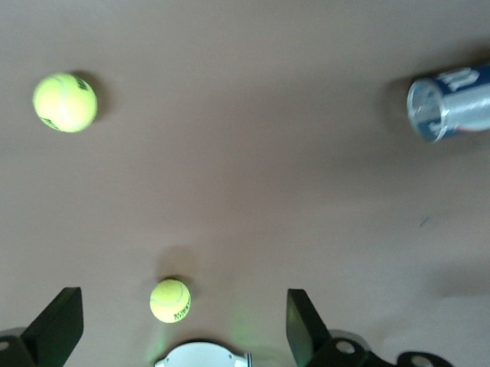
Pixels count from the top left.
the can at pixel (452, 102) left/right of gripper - right
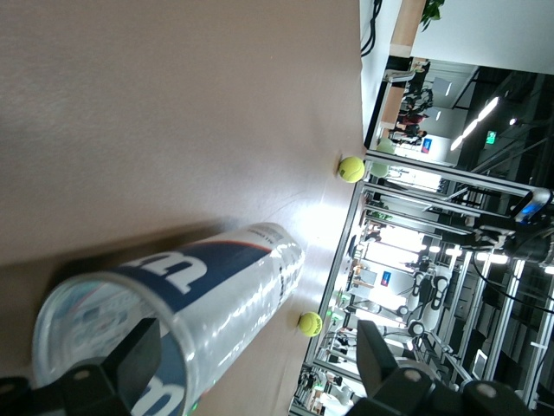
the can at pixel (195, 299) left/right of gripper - left
